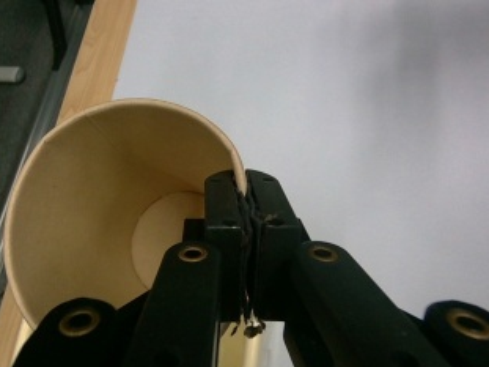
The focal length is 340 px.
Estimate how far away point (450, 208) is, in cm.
32.4
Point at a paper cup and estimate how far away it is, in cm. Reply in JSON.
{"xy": [107, 192], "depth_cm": 15.8}
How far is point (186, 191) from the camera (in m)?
0.186
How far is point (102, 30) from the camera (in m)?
0.552
